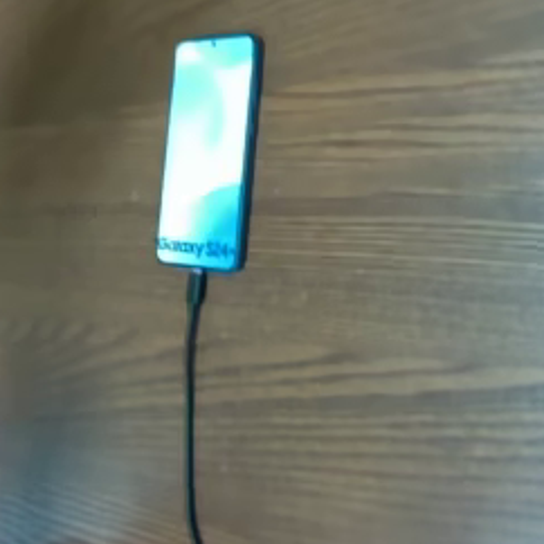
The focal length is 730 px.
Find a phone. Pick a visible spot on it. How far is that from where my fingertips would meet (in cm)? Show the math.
Where the fingertips would meet: at (313, 437), depth ≈ 9.5 cm
Phone: at (203, 219), depth ≈ 49.0 cm
Forward = object depth - fingertip depth = 49.0 - 9.5 = 39.5 cm
Right of the fingertips ≈ -7.4 cm
Down from the fingertips ≈ -0.2 cm
Distance = sqrt(forward^2 + right^2 + down^2) = sqrt(39.5^2 + (-7.4)^2 + (-0.2)^2) = 40.2 cm
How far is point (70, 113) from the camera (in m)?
0.593
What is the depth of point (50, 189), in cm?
59.7
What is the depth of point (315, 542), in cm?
42.5
